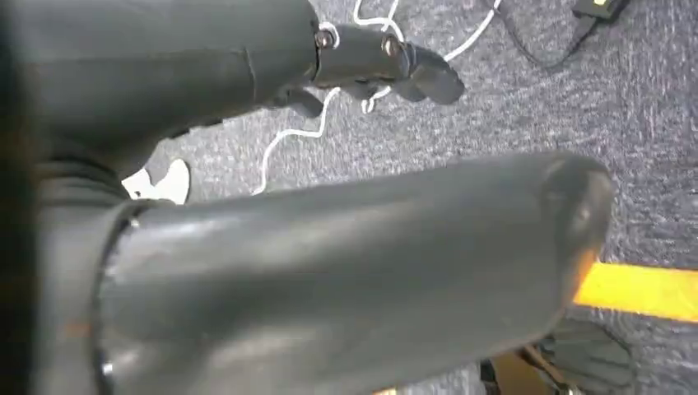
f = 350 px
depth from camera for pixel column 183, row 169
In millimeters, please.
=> ~1131 mm
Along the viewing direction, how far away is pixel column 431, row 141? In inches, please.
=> ~25.6 in
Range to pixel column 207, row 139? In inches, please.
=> ~42.8 in
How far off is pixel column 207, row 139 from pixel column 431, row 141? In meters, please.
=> ~0.745 m
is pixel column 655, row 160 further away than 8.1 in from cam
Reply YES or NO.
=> YES
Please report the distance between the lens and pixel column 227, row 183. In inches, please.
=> ~39.6 in
